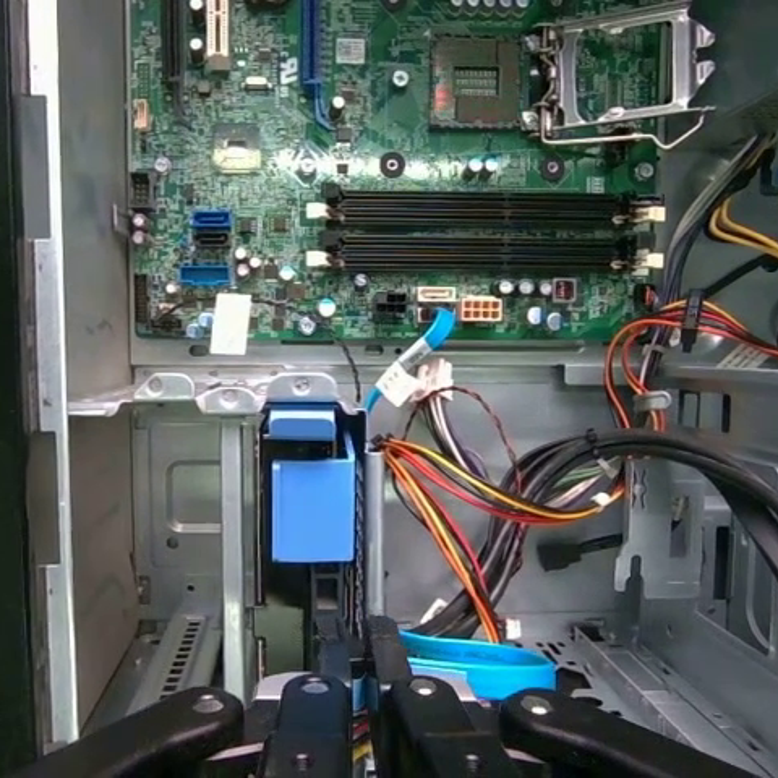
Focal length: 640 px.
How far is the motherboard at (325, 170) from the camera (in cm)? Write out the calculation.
True size ≈ 24.0 cm
Edges: (130, 170), (654, 170)
Size in pixels = 654 - 130 = 524 px
Depth = focal length * true size / size in pixels = 640 * 24.0 / 524 = 29.3 cm
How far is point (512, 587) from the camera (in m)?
0.33
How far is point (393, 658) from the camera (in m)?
0.13
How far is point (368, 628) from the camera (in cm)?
14.7
